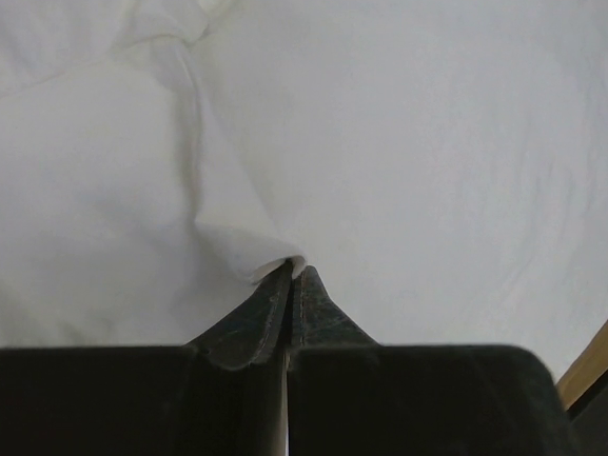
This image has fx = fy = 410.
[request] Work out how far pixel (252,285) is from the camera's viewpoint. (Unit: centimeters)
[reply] 17.9 cm
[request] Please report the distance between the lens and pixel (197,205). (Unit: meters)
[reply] 0.163 m
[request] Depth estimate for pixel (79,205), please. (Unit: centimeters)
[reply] 14.8 cm
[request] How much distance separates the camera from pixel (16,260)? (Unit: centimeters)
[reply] 14.5 cm
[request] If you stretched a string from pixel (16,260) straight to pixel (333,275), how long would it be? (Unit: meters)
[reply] 0.130 m
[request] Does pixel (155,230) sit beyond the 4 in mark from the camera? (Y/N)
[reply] Y
